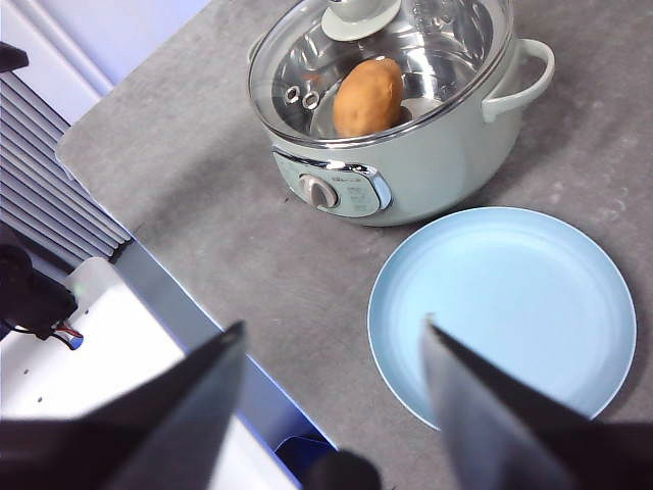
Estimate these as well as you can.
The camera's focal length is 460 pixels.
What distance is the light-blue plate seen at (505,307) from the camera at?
385 millimeters
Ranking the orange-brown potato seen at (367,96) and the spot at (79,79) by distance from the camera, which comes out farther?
The spot at (79,79)
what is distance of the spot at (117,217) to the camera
620 millimeters
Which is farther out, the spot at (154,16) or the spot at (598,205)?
The spot at (154,16)
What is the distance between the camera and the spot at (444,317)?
398 millimeters
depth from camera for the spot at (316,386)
411 millimeters
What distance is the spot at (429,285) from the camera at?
417 millimeters
